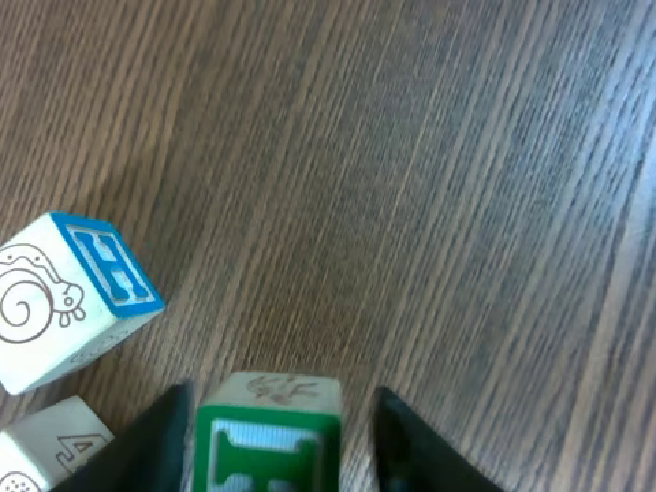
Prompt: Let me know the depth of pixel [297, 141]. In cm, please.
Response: 12.2 cm

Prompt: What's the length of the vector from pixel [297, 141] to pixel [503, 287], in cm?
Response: 6.6 cm

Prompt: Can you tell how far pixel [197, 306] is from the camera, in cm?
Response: 11.9 cm

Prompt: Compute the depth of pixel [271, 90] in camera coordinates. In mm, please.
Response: 123 mm

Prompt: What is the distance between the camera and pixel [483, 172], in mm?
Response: 120 mm

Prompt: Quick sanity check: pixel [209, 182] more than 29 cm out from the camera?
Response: no

